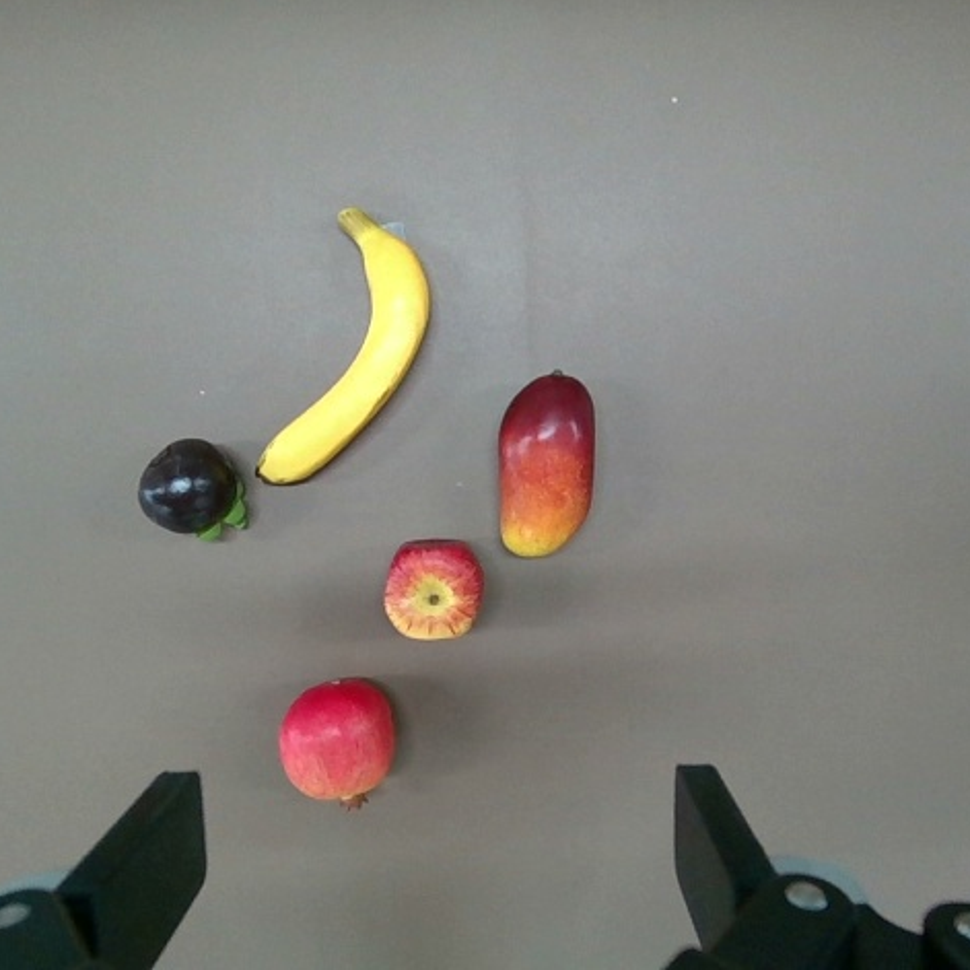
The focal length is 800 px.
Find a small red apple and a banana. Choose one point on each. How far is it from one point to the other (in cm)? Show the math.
Small red apple: at (435, 577), depth ≈ 50.5 cm
Banana: at (338, 414), depth ≈ 52.2 cm
Difference across the image ≈ 12.3 cm
Depth difference = 52.2 − 50.5 = 1.7 cm
Total distance = √(difference across the image² + depth difference²) = √(12.3² + 1.7²) = 12.4 cm
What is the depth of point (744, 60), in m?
0.529
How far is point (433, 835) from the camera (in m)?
0.587
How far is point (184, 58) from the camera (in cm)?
52.4
